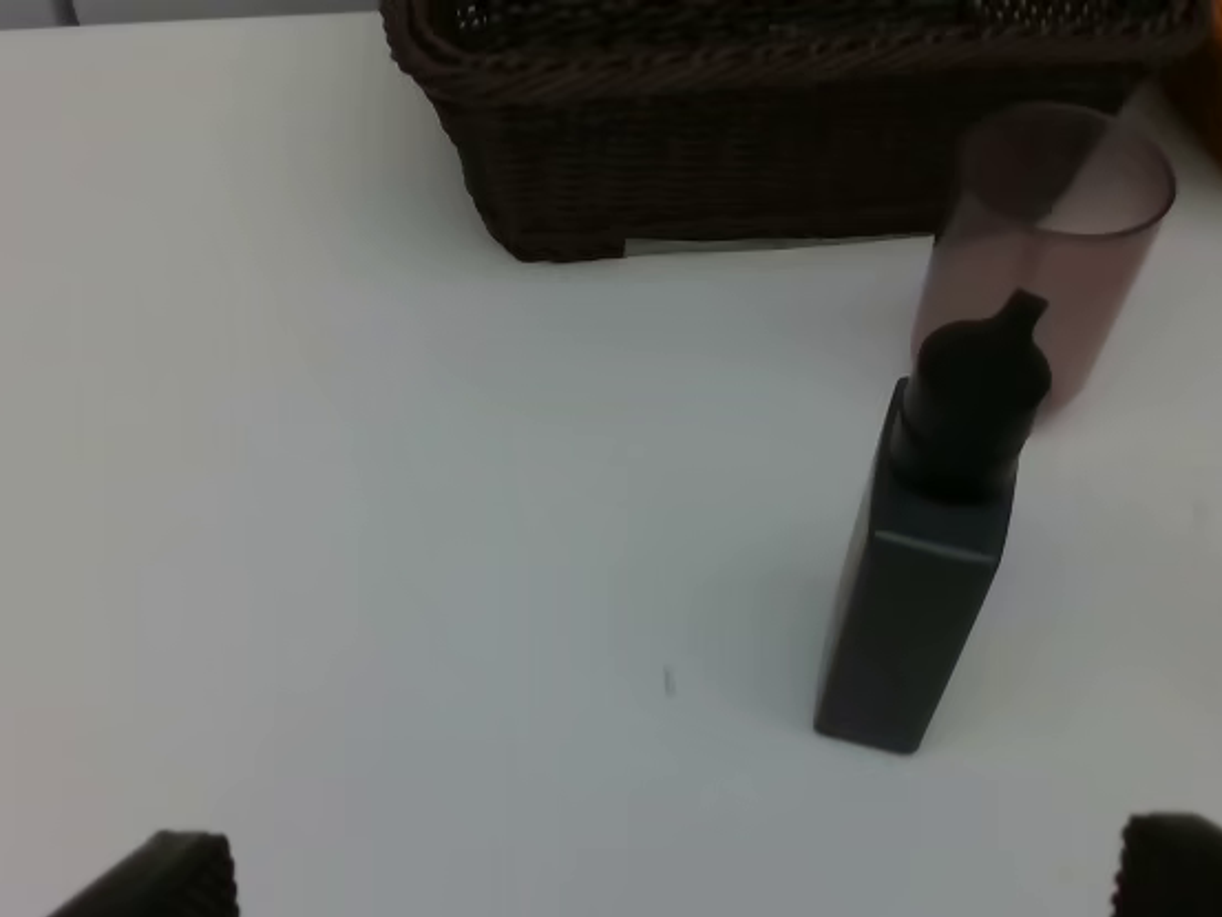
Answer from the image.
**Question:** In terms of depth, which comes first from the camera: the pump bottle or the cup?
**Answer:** the pump bottle

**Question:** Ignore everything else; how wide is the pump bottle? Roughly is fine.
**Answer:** roughly 3 cm

